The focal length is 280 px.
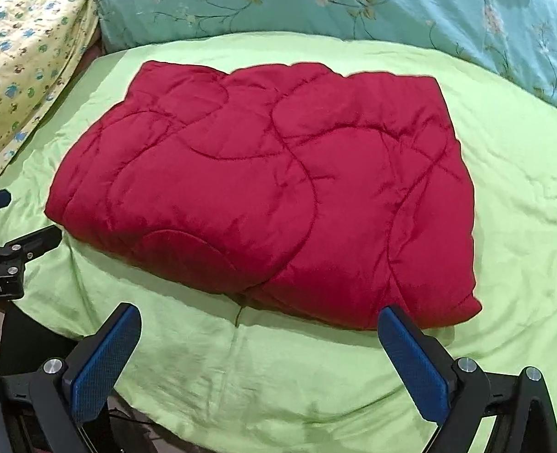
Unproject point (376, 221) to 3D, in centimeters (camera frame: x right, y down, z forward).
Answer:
(7.4, -0.4, 20.6)

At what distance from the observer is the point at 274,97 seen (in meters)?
0.297

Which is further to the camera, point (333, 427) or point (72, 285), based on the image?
point (72, 285)

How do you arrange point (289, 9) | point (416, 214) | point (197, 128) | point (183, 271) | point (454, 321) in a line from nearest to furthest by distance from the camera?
1. point (454, 321)
2. point (416, 214)
3. point (183, 271)
4. point (197, 128)
5. point (289, 9)

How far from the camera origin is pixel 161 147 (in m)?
0.262

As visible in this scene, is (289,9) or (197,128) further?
(289,9)

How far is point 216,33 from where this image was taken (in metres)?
0.579

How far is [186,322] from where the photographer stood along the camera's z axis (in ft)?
0.866

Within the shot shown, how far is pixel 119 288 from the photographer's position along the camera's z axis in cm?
28.5

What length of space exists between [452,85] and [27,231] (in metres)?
0.793

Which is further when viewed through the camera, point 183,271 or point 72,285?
point 72,285

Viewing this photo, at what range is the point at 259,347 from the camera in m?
0.236

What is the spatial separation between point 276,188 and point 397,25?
533 millimetres

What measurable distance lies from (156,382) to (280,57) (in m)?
0.587

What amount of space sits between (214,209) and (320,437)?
0.665 ft

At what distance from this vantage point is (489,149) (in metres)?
0.331

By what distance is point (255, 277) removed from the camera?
21.1 centimetres

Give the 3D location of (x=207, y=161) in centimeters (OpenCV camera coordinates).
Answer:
(-6.3, -5.8, 24.2)

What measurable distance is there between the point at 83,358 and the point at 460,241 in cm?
23.9

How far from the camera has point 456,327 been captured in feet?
0.698

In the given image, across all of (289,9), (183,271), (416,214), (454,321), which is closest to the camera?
(454,321)

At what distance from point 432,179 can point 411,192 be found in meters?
0.026

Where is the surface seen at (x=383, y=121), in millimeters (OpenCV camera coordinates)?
(105, -102, 252)
